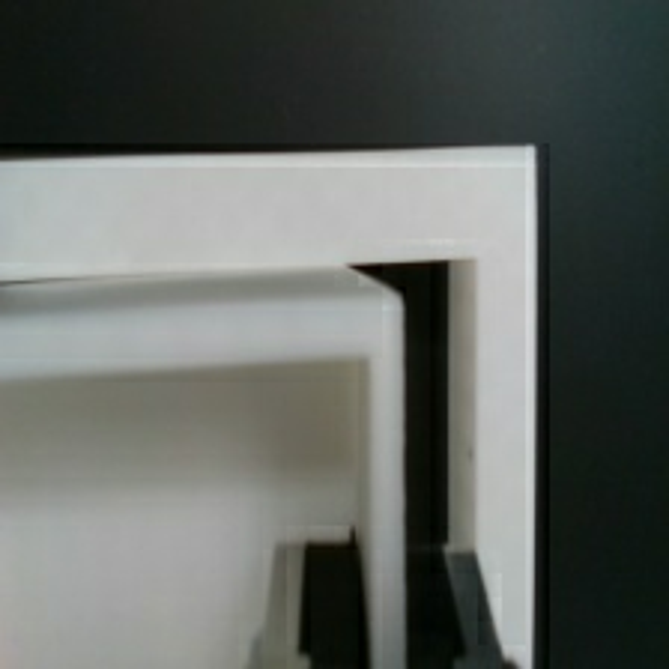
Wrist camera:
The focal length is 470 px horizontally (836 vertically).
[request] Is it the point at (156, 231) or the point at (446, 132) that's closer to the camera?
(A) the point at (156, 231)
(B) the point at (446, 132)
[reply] A
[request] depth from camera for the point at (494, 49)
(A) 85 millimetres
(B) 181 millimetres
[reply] B
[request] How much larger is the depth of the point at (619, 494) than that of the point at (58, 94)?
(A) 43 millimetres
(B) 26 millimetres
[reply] B
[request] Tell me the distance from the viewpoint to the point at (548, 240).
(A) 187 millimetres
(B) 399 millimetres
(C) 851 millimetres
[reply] A
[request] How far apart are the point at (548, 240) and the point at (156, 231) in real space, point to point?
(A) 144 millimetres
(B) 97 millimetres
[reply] A
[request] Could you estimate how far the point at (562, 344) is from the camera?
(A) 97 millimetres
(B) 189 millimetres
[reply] B
